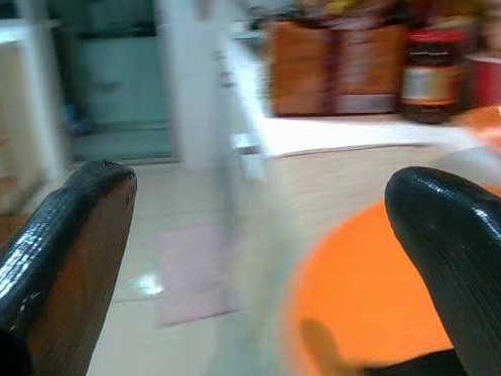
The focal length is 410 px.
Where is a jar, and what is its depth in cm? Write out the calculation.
Location: (432, 75)
Edges: (427, 123), (437, 29)
Span in pixels = √((437 - 427)² + (123 - 29)²) = 95 px
Physical span ≈ 11.2 cm
Depth = focal length × physical span / span in pixels = 410 × 11.2 / 95 = 48.3 cm
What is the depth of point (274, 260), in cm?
32.3
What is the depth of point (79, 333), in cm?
6.8
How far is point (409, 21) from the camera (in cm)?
51.5
